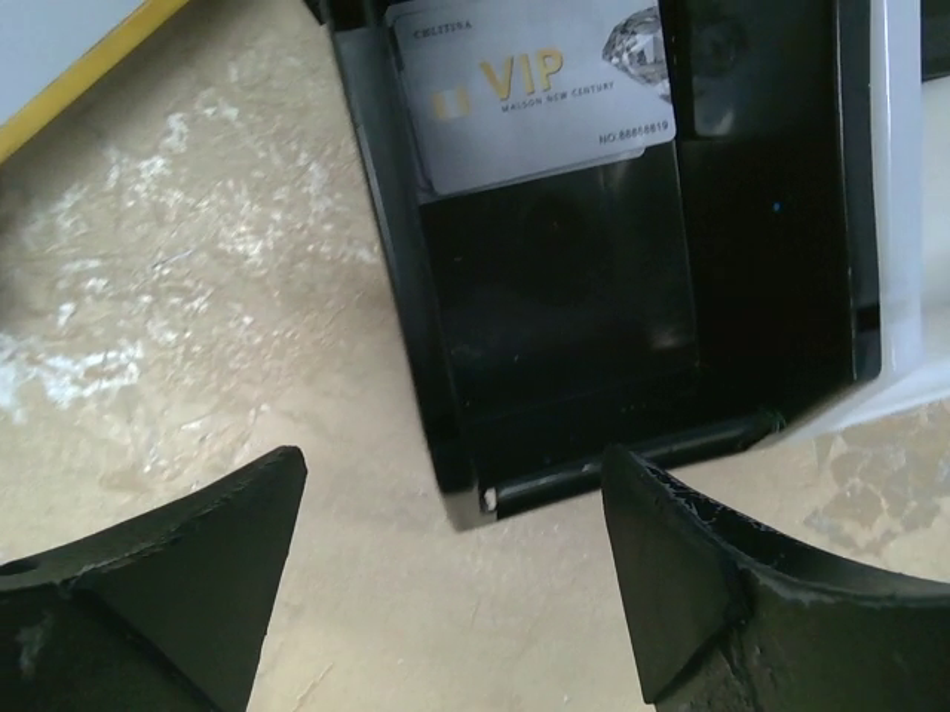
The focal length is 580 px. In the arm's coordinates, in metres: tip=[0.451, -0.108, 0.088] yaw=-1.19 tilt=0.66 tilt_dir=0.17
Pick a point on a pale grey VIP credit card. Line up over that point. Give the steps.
Pale grey VIP credit card: pixel (523, 89)
Where the gripper would land: (450, 457)
Gap right in the image ≈ 0.031 m
Gap up in the image ≈ 0.104 m
Image right, in the arm's axes = (cos(yaw), sin(yaw)) = (cos(-1.19), sin(-1.19)) = (0.372, -0.928)
Image up, in the arm's axes = (-sin(yaw), cos(yaw)) = (0.928, 0.372)
Move = gap right × image right + gap up × image up = 0.031 × (0.372, -0.928) + 0.104 × (0.928, 0.372) = (0.108, 0.010) m
New position = tip + move = (0.451, -0.108) + (0.108, 0.010) = (0.559, -0.098) m
Distance to move = √(0.108² + 0.010²) = 0.108 m
Already lined up (within 0.02 m)? 0.108 ≥ 0.02, so no
